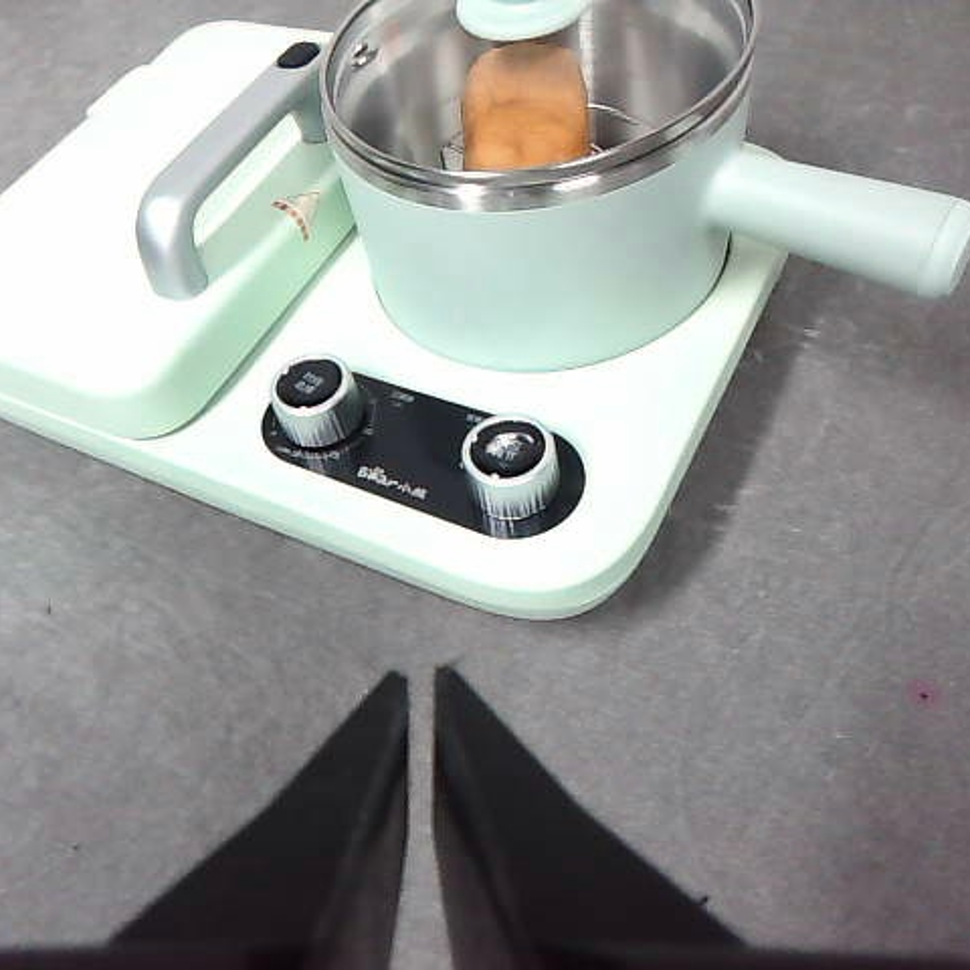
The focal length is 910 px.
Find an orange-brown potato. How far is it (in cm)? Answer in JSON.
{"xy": [524, 95], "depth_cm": 32.8}
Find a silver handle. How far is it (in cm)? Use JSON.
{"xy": [285, 91], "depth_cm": 38.3}
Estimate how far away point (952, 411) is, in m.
0.379
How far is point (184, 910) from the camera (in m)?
0.071
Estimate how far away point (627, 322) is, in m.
0.344
